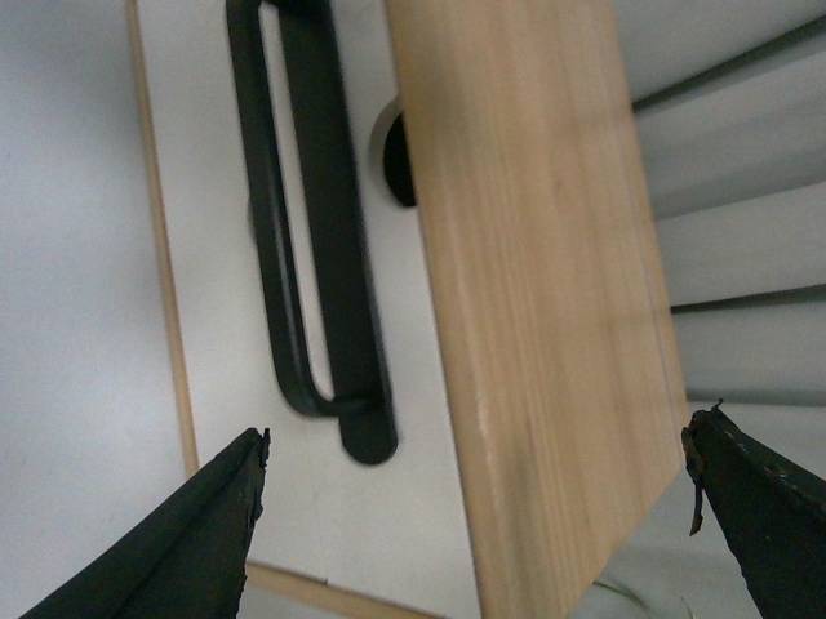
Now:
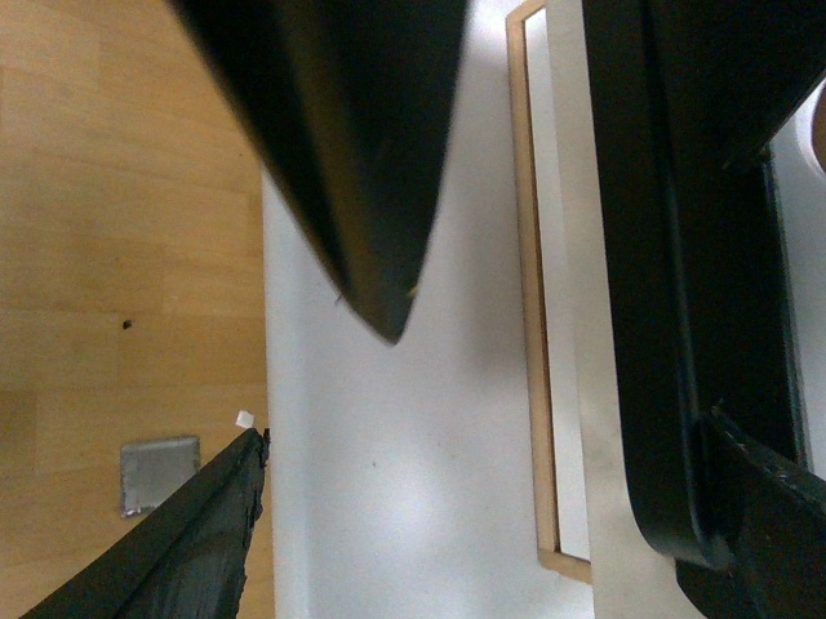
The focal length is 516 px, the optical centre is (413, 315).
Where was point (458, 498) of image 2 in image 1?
[57, 520]
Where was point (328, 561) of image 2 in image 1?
out of view
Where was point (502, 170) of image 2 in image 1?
[124, 163]
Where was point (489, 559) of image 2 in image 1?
hidden
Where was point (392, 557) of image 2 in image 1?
out of view
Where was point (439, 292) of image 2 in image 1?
[19, 299]
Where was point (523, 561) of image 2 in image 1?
hidden
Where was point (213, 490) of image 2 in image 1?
on the gripper
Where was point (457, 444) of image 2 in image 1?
[54, 462]
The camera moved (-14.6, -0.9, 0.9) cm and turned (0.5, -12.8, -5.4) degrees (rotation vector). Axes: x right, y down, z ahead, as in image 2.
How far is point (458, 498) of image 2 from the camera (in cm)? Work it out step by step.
Match in image 1: (57, 520)
Lens distortion: small
With the camera's turn undone = (57, 520) rotated by (-0.5, 12.8, 5.4) degrees = (191, 475)
Parallax in x = 191 - 458 = -267 px
Pixels from centre = 191 - 413 = -222 px
Depth = (focal length * move right - pixels from centre * move ahead) / parallax = (516 * (-14.6) - (-222) * 0.9) / (-267) = (-7533.6 - (-199.8)) / (-267) = -7333.8 / (-267) = 27.5 cm
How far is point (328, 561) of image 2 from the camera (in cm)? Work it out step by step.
Match in image 1: out of view, so can't triangulate
Estimated depth ≈ 22.5 cm
